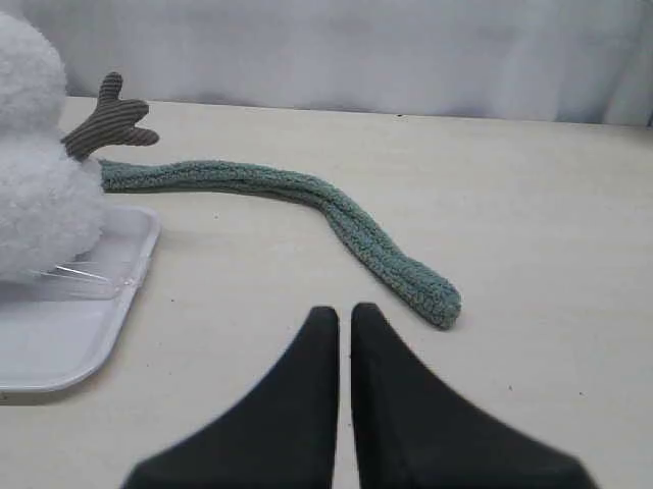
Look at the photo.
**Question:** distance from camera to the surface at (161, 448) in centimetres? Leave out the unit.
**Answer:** 28.4

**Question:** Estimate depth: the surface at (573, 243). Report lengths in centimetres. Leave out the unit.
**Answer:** 48.1

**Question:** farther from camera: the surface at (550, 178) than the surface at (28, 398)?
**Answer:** yes

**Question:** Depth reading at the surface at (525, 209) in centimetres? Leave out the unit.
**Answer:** 52.7

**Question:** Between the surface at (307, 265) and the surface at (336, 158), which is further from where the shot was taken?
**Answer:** surface at (336, 158)

